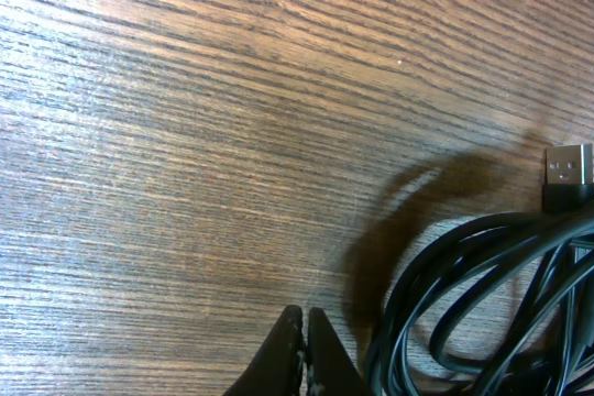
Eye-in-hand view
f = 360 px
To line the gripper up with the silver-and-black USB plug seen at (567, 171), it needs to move 3.2 inches to the right.
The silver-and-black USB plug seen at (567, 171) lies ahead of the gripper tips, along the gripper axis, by 1.3 inches.
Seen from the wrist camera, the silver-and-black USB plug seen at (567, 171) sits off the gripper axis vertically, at 1.2 inches up.
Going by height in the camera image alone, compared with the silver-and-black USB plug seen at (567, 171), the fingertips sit lower.
